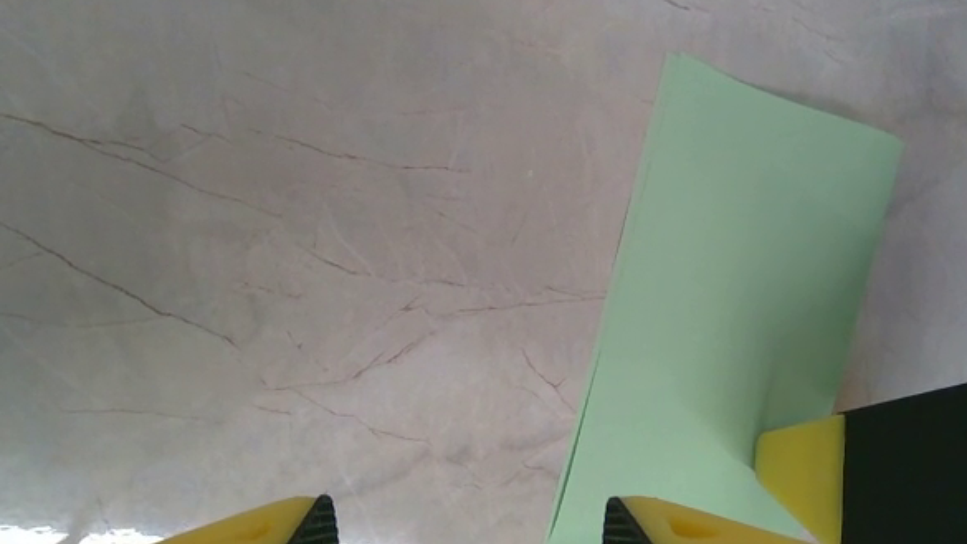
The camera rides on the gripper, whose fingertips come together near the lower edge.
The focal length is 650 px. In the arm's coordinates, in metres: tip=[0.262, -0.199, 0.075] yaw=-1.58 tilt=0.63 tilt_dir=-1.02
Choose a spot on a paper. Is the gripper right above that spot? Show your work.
Paper: at (721, 333)
Spot straight below the gripper: (326, 416)
Gap right in the image: about 0.127 m
Gap up in the image: about 0.004 m
Image right, in the arm's axes = (cos(yaw), sin(yaw)) = (cos(-1.58), sin(-1.58)) = (-0.009, -1.000)
Image up, in the arm's axes = (-sin(yaw), cos(yaw)) = (1.000, -0.009)
Move = gap right * image right + gap up * image up = 0.127 * (-0.009, -1.000) + 0.004 * (1.000, -0.009) = (0.003, -0.127) m
New position = tip + move = (0.262, -0.199) + (0.003, -0.127) = (0.265, -0.326) m
Length of the move = sqrt(0.003^2 + (-0.127)^2) = 0.127 m
Lined up (within 0.02 m)? 0.127 >= 0.02, so no
